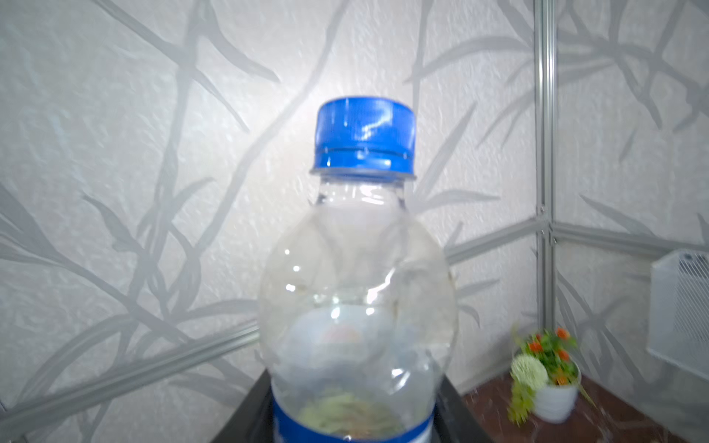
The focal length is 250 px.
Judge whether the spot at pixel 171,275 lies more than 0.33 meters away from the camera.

Yep.

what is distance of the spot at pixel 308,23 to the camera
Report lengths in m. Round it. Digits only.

0.45

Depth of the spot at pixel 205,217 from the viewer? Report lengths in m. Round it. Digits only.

0.45

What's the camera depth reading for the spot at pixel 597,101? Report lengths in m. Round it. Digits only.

0.56

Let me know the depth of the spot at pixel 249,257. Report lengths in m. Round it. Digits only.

0.49

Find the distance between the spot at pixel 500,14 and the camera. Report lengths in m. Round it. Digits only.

0.58

